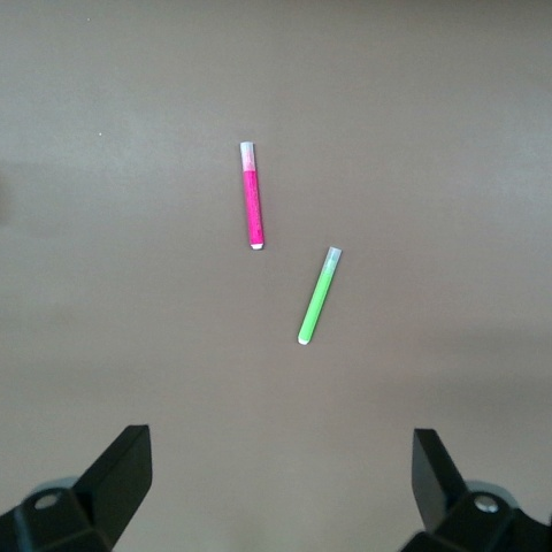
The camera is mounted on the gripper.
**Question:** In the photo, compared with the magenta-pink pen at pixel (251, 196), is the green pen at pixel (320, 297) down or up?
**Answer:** down

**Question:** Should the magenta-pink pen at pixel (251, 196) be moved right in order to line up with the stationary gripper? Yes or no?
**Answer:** yes

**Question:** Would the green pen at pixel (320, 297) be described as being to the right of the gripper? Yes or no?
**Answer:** yes

